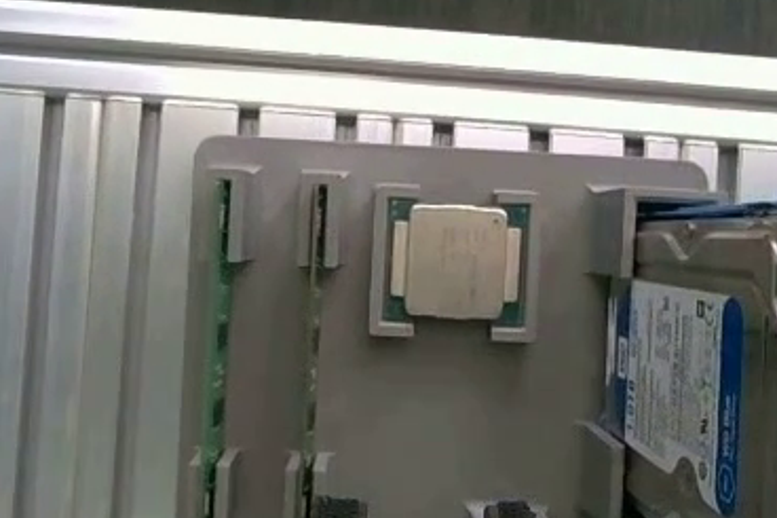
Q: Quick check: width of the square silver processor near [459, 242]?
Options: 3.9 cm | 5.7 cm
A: 3.9 cm
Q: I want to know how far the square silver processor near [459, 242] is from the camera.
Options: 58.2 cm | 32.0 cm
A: 32.0 cm
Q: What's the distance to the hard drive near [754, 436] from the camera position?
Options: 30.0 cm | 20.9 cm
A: 20.9 cm
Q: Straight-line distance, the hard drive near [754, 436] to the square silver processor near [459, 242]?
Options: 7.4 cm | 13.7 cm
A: 13.7 cm
